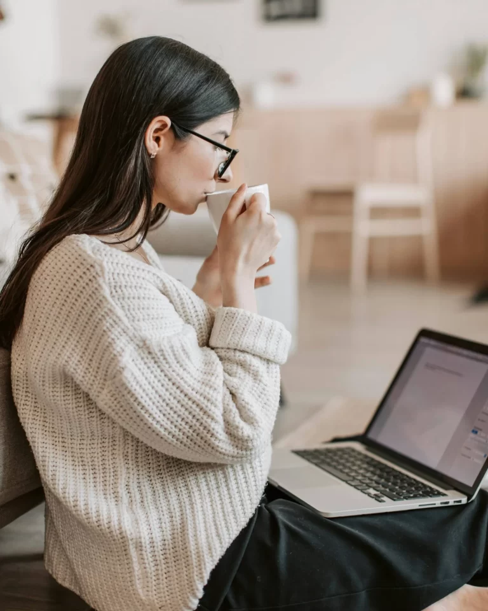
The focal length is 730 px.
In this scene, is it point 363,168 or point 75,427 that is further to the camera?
point 363,168

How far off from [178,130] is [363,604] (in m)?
0.63

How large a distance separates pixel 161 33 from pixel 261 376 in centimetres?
474

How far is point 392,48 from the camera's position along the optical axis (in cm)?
477

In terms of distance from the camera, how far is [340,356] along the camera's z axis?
9.18 ft

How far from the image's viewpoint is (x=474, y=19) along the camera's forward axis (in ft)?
15.2

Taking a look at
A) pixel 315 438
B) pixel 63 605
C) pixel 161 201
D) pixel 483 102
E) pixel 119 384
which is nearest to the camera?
pixel 119 384

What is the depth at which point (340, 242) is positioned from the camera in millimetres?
4914

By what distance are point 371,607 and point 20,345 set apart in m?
0.54

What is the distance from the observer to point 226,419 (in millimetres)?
814

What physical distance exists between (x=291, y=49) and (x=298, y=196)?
3.22ft

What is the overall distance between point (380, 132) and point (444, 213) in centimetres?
72

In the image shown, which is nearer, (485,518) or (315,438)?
(485,518)

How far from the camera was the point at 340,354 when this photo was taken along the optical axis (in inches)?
111

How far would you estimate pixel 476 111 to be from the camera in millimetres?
4527

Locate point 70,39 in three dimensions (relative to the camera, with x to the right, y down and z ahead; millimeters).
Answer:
(-1224, -1869, 5117)

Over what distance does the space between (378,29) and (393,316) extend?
2251 millimetres

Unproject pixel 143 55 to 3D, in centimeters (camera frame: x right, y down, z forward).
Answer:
(-12, -30, 88)

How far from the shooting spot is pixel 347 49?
481 centimetres

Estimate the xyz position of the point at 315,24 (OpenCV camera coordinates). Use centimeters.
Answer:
(47, -186, 482)

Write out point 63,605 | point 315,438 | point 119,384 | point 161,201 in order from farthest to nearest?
point 315,438 → point 63,605 → point 161,201 → point 119,384

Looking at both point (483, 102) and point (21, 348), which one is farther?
point (483, 102)

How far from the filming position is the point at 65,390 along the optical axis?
32.7 inches
